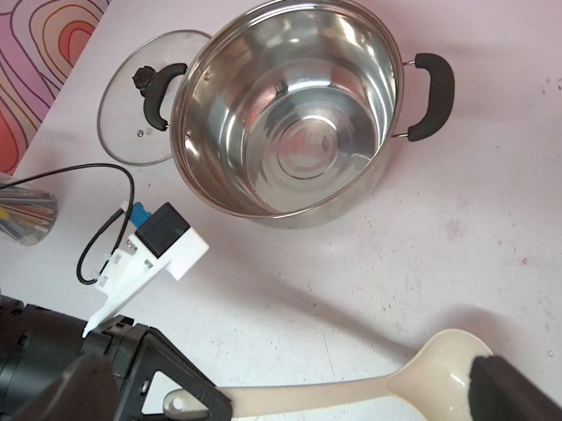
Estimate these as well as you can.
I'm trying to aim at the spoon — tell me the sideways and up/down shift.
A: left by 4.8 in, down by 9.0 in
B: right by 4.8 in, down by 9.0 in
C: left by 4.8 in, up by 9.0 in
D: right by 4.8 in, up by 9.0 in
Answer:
B
